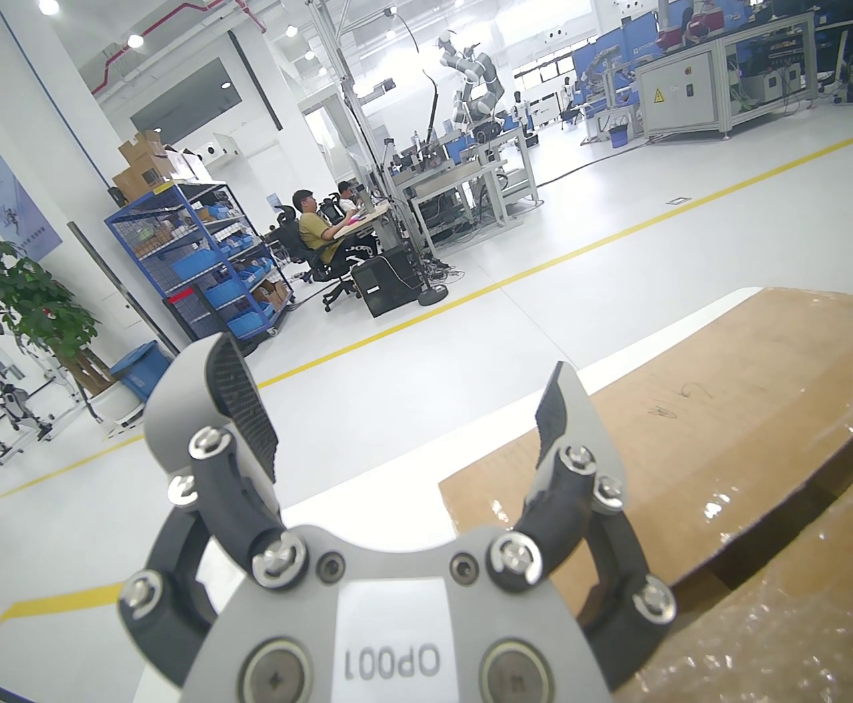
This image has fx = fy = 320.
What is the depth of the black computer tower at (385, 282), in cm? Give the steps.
Physical size ≈ 49.3 cm
Edges: (361, 295), (413, 269)
Apparent size = √((413 − 361)² + (295 − 269)²) = 58 px
Distance from the camera = focal length × physical size / apparent size = 320 × 49.3 / 58 = 272.0 cm
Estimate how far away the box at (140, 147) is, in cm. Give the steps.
Physical size ≈ 35.1 cm
Edges: (121, 153), (160, 141)
Apparent size = √((160 − 121)² + (153 − 141)²) = 41 px
Distance from the camera = focal length × physical size / apparent size = 320 × 35.1 / 41 = 274.0 cm
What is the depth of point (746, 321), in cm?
20.9
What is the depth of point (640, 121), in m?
4.100
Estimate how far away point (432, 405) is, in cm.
156.4
